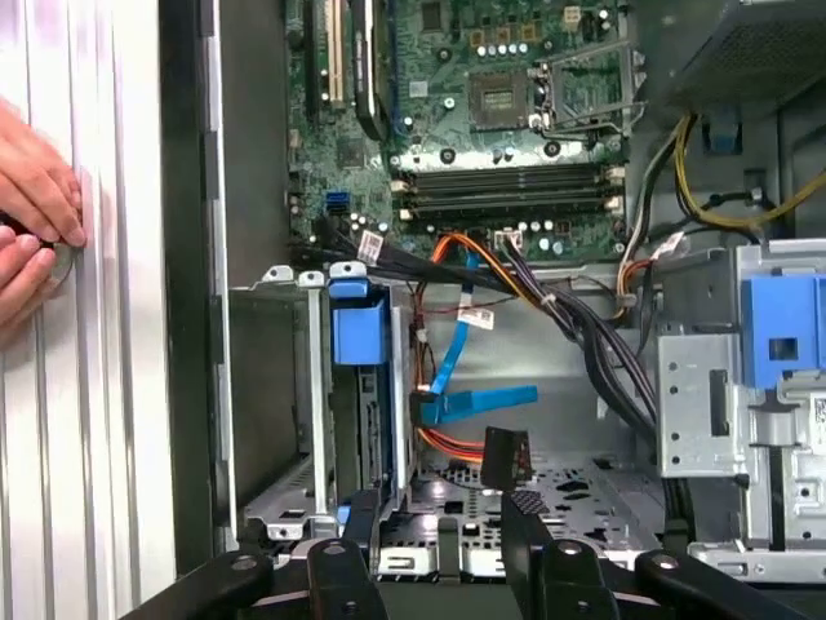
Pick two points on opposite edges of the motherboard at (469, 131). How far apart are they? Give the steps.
Actual size ≈ 24.6 cm
Endpoints: (291, 131), (627, 131)
Size in the image = 627 - 291 = 336 px
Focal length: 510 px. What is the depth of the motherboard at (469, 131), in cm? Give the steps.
Depth = focal length · actual size / size in the image = 510 · 24.6 / 336 = 37.3 cm
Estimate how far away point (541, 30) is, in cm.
36.8
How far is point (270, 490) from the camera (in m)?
0.29
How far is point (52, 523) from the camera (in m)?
0.44
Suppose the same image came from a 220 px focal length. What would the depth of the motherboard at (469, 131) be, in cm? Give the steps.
Depth = focal length · actual size / size in the image = 220 · 24.6 / 336 = 16.1 cm
